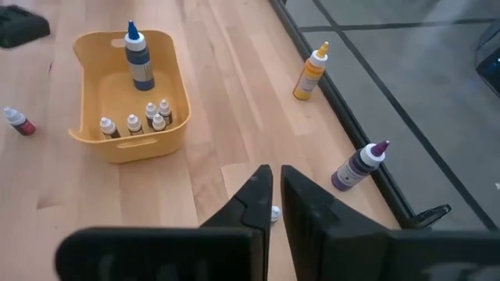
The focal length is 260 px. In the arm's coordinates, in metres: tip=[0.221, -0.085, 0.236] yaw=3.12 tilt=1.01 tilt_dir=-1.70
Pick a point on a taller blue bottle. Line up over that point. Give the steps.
Taller blue bottle: pixel (137, 58)
Where the gripper would land: (223, 275)
Gap right in the image ≈ -0.154 m
Gap up in the image ≈ 0.276 m
Image right, in the arm's axes = (cos(yaw), sin(yaw)) = (cos(3.12), sin(3.12)) = (-1.000, 0.022)
Image up, in the arm's axes = (-sin(yaw), cos(yaw)) = (-0.022, -1.000)
Move = gap right * image right + gap up * image up = -0.154 * (-1.000, 0.022) + 0.276 * (-0.022, -1.000) = (0.148, -0.279) m
New position = tip + move = (0.221, -0.085) + (0.148, -0.279) = (0.369, -0.364) m
Length of the move = sqrt(0.148^2 + (-0.279)^2) = 0.316 m
Lined up before the move (within 0.02 m)? 0.316 >= 0.02, so no
